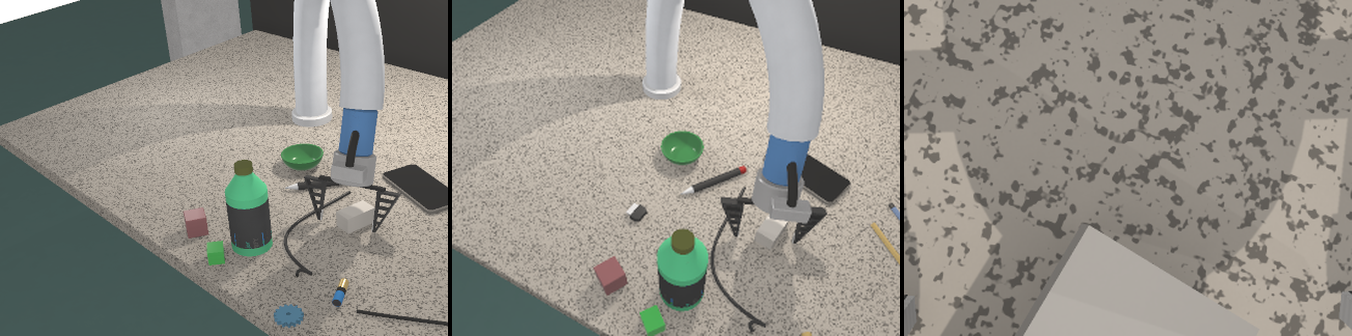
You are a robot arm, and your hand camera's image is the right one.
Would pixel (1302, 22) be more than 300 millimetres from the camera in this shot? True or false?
false
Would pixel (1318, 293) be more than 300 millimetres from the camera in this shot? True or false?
false
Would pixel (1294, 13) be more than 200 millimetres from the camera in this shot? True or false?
false
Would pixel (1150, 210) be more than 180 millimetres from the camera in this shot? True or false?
false
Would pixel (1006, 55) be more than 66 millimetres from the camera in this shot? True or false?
true
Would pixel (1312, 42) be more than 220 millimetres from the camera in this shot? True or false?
false
